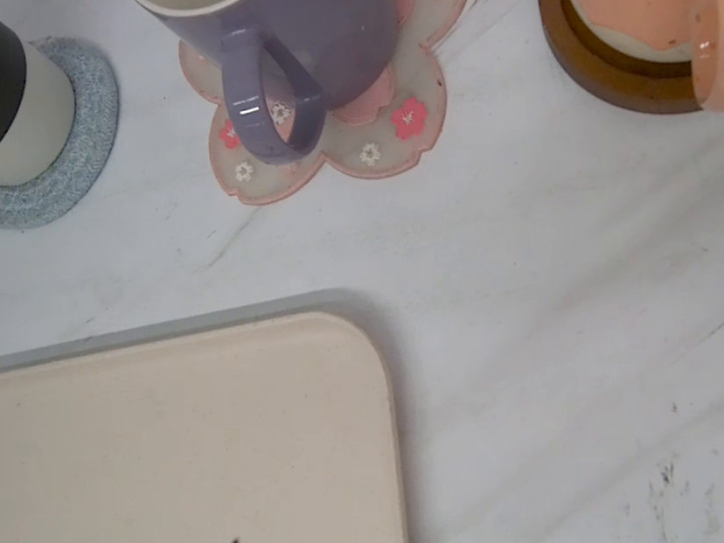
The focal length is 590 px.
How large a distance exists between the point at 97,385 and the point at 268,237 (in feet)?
0.35

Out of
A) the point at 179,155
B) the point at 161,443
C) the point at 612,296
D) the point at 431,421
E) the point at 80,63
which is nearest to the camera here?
the point at 612,296

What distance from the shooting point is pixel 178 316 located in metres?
0.29

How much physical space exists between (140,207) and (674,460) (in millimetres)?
266

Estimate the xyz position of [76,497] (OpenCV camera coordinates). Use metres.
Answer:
(-0.128, 0.097, 0.294)

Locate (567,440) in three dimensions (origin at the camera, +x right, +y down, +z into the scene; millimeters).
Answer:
(78, 59, 213)

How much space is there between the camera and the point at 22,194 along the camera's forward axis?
34.0cm

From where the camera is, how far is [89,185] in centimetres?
32.8

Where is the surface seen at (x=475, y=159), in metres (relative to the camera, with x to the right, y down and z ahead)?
(0.049, -0.045, 0.247)

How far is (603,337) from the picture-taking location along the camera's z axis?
0.700 feet

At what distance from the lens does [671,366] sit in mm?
202

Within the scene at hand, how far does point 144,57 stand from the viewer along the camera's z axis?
1.092ft

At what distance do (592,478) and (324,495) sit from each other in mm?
106

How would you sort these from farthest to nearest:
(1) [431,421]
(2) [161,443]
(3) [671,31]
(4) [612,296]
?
(2) [161,443]
(1) [431,421]
(4) [612,296]
(3) [671,31]

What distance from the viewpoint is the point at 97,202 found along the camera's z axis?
0.33 meters

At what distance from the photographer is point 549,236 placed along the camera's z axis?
0.748ft

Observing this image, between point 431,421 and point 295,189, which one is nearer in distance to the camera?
point 431,421

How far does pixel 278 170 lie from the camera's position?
0.28 m

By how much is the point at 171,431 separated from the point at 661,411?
0.682ft

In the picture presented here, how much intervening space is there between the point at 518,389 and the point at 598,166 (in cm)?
8.9

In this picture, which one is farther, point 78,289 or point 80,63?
point 80,63

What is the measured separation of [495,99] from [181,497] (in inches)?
8.33

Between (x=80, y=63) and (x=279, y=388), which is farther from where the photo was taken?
(x=80, y=63)
